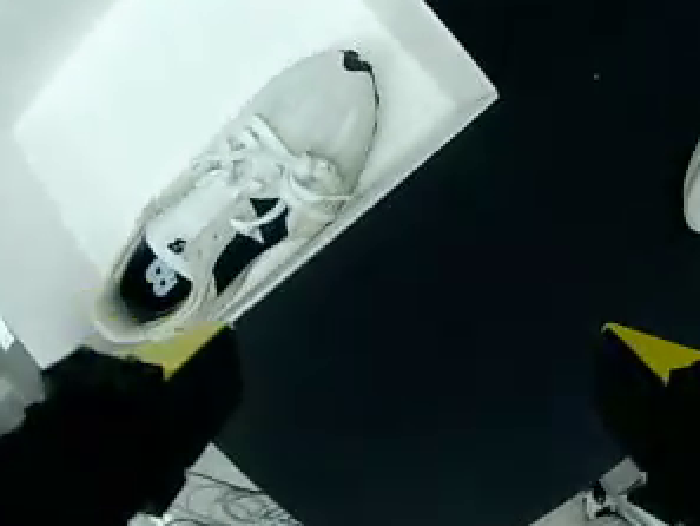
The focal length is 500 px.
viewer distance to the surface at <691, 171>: 0.36 m
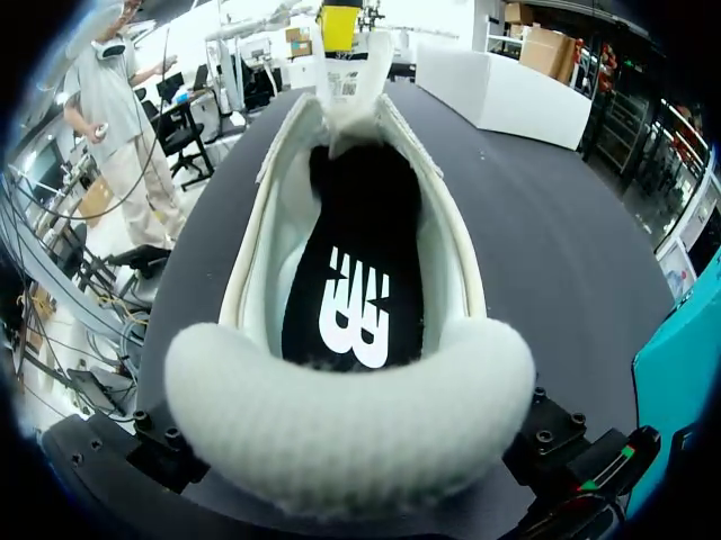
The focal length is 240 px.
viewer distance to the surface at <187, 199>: 1.51 m
